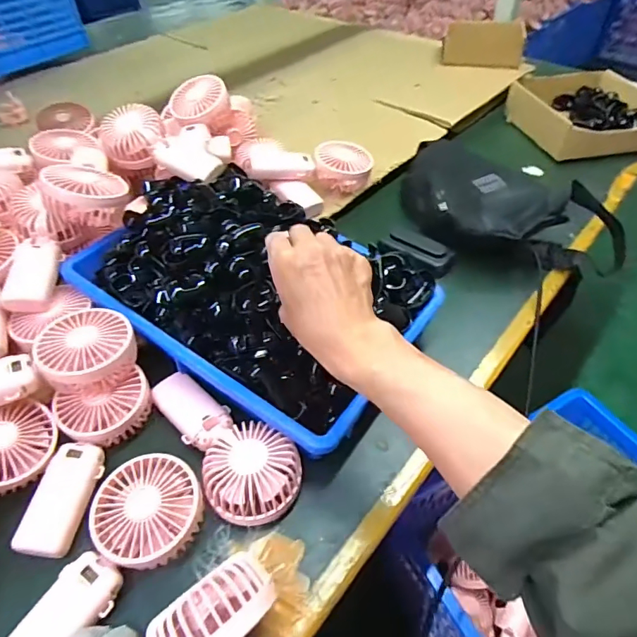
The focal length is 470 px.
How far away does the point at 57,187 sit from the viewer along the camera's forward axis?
484 millimetres

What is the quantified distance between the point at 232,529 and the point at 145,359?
0.627 ft

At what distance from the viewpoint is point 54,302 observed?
50.6 cm

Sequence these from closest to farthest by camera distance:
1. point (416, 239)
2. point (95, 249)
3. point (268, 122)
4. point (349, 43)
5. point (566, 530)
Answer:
point (566, 530), point (95, 249), point (416, 239), point (268, 122), point (349, 43)

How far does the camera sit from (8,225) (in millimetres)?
544

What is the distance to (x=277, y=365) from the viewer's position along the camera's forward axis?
1.519 feet

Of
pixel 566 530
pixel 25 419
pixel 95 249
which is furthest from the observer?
pixel 95 249

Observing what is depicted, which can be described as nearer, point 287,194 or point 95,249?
point 95,249

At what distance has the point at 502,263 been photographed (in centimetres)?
65.5

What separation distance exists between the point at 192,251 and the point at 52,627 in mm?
340

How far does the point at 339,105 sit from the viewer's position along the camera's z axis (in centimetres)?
88.4

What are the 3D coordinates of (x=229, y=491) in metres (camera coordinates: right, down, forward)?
(-0.076, 0.148, 0.397)

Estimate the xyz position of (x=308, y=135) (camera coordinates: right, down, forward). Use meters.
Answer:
(-0.018, -0.314, 0.800)

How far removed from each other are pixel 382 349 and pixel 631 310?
1670 mm

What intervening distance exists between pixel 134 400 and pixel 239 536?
0.542 feet

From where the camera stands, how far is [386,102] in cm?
88.6

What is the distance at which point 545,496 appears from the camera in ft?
0.81

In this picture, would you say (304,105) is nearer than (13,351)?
No

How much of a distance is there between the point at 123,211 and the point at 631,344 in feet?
5.35

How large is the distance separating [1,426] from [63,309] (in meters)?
0.13

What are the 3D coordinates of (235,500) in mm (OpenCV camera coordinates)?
(-70, 154, 394)

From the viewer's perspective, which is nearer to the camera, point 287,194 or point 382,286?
point 382,286

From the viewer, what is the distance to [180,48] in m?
1.14
